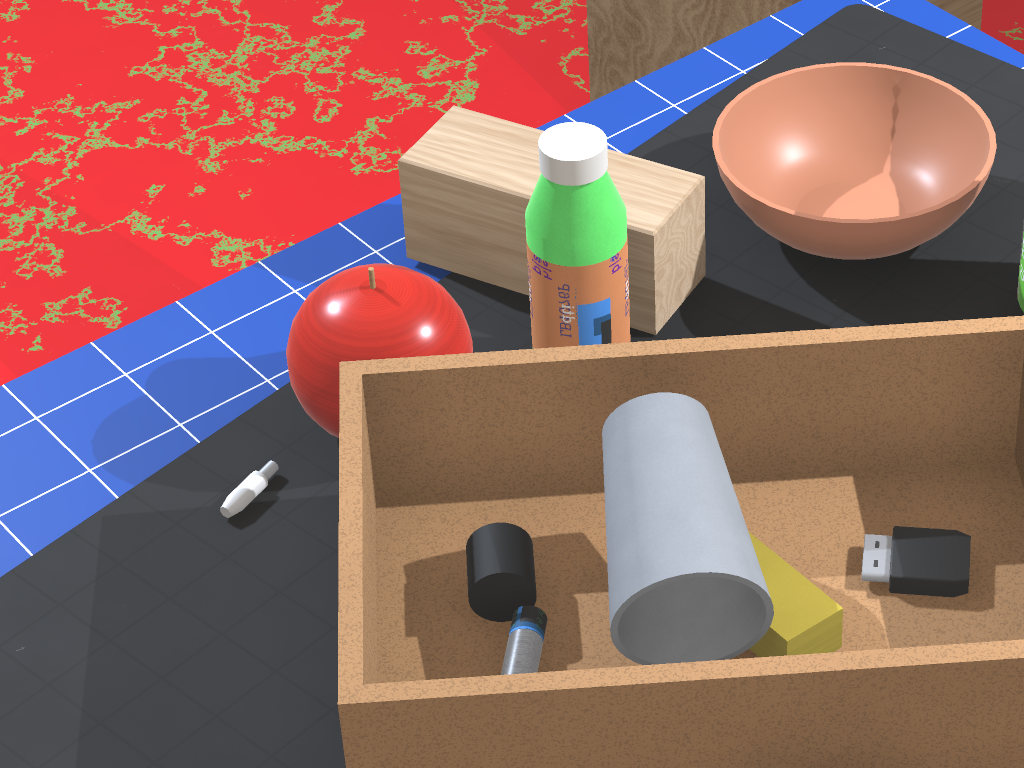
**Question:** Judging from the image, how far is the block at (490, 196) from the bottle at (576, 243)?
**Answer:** 10.0 cm

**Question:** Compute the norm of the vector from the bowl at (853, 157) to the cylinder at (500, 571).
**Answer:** 36.2 cm

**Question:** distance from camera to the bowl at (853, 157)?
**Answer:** 135.7 cm

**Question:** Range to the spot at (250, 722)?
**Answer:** 108.9 cm

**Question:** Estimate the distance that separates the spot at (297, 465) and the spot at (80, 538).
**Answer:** 10.2 cm

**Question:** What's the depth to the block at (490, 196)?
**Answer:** 126.8 cm

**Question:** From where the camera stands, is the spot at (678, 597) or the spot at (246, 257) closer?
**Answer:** The spot at (678, 597)

